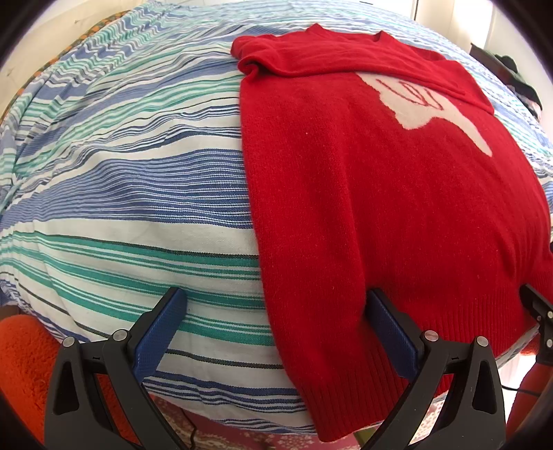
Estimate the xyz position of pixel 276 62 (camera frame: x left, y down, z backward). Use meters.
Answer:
(-0.003, -0.172, -0.172)

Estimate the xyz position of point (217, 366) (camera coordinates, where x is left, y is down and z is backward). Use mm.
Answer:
(26, 63, -80)

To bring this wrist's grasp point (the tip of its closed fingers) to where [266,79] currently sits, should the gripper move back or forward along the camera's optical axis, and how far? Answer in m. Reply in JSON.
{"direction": "forward", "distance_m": 0.030}

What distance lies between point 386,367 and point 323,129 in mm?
130

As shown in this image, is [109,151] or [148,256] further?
[109,151]

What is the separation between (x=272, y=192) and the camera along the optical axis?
0.099 metres

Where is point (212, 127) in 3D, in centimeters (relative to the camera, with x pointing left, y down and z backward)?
(4.4, -7.1, -13.5)

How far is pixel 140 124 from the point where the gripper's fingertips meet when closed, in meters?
0.191

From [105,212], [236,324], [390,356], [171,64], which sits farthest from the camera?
[171,64]

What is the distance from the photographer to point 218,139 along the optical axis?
0.127 m

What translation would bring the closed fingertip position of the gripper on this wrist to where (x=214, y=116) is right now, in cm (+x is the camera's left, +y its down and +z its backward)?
(4.6, -12.1, -1.3)

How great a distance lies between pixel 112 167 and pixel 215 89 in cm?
11.7

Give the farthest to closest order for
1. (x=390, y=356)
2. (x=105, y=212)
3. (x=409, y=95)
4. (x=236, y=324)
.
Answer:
(x=409, y=95)
(x=105, y=212)
(x=236, y=324)
(x=390, y=356)

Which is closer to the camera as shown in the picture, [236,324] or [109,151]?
[236,324]

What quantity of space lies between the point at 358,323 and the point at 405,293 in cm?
2.5

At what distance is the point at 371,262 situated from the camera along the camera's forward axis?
0.269ft

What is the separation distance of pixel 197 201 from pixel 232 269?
0.041 meters

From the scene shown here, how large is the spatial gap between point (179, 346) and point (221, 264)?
0.150ft

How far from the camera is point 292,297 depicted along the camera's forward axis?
0.264 feet

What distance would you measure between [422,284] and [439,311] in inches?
0.70

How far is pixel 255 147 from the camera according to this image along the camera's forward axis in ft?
0.373

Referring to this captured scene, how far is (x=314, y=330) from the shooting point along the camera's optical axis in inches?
2.96

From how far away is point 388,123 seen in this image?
11.7 centimetres

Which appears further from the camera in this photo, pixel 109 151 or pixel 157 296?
pixel 109 151

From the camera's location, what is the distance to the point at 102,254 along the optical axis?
0.320 feet

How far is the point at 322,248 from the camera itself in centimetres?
8.6

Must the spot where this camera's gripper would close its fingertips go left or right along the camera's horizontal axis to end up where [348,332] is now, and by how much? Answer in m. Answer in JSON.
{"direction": "right", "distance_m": 0.030}
